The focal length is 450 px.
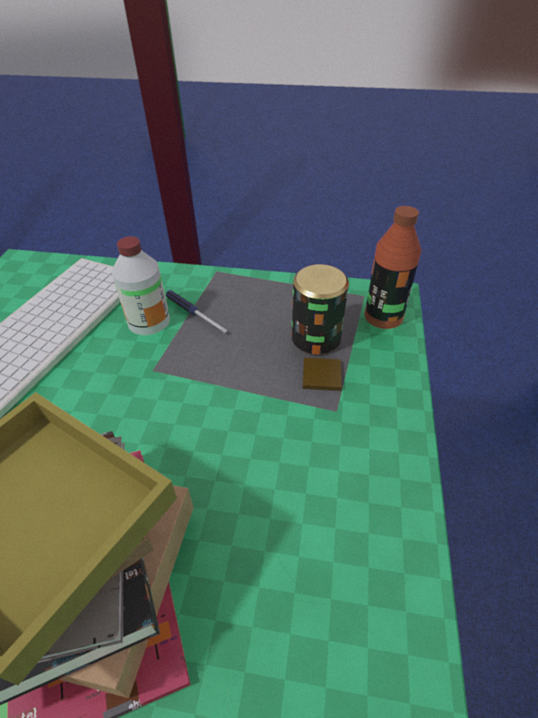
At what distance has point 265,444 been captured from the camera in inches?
21.76

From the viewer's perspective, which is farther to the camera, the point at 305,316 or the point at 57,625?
the point at 305,316

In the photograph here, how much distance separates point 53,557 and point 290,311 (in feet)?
1.604

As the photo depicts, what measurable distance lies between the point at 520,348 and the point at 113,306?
167.6 centimetres

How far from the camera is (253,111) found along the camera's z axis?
384.4 centimetres

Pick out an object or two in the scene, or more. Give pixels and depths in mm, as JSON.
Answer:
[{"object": "can", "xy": [319, 308], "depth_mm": 593}, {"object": "keyboard", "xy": [52, 326], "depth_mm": 686}]

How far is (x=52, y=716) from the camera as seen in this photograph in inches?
14.27

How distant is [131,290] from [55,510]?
13.57 inches

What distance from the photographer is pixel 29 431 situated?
42.0 centimetres

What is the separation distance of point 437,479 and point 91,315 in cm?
54.5

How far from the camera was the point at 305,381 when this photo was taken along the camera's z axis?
613 mm

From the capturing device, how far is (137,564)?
0.374m

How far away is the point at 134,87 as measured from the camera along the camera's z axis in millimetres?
4357

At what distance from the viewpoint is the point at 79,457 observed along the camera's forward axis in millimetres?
400

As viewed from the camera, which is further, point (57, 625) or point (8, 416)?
point (8, 416)

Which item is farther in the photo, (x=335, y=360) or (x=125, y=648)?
(x=335, y=360)

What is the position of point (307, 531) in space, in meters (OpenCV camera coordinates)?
(0.040, 0.182, 0.477)

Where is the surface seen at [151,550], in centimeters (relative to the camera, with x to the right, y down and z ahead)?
(-9.5, 15.4, 36.6)
